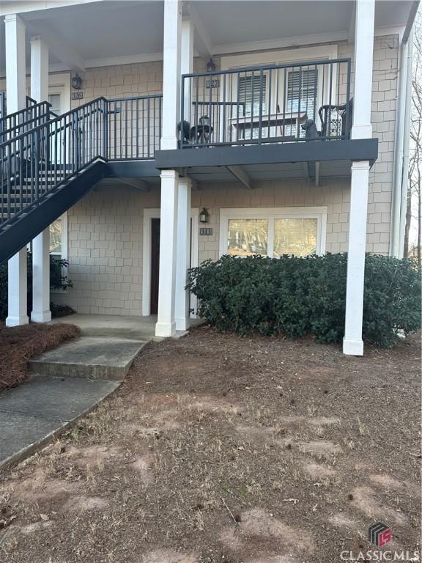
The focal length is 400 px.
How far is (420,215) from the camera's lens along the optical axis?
16938 mm

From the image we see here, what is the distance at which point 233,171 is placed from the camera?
6258mm

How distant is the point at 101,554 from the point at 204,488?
0.73 metres

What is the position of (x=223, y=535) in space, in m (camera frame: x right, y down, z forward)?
(0.06, 1.32, 2.08)

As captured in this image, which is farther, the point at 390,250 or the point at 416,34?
the point at 416,34

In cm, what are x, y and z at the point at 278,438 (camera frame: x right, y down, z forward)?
(52, 123, 314)

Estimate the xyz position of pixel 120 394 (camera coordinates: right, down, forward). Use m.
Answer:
(-0.92, 1.15, 4.09)

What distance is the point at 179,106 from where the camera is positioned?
6145 mm

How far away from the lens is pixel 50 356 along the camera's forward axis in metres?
4.85

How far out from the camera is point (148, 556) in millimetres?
1941

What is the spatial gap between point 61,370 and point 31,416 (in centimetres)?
114

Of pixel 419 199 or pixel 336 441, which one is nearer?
pixel 336 441

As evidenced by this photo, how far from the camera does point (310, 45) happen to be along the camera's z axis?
711 cm

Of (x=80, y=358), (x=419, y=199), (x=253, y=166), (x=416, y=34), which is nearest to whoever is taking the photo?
(x=80, y=358)

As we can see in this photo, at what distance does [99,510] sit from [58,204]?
4596mm

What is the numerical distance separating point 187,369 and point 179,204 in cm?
295

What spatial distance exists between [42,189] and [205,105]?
3.25m

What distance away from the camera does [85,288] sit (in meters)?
8.52

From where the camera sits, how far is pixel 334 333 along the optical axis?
220 inches

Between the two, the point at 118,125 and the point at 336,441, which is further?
the point at 118,125

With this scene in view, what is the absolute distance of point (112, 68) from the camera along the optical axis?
812cm

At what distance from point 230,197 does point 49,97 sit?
4.61 m

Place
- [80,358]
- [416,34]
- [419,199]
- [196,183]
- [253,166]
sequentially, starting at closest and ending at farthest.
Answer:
[80,358], [253,166], [196,183], [416,34], [419,199]
